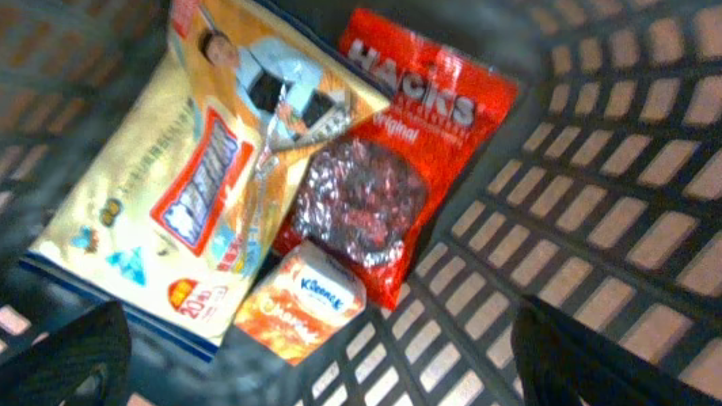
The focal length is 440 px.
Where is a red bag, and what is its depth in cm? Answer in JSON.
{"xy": [382, 174], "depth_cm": 26.9}
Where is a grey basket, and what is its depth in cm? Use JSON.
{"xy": [596, 217], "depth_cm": 20.9}
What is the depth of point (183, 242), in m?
0.26
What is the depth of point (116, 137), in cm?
26.7
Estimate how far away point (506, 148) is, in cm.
29.8
